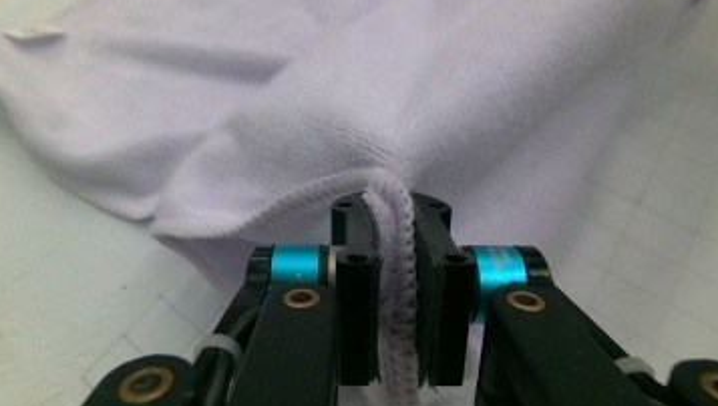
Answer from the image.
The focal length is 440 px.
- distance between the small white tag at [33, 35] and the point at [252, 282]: 284 mm
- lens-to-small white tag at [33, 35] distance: 263 mm
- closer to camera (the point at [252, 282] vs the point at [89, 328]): The point at [252, 282]
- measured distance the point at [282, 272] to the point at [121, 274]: 134 mm
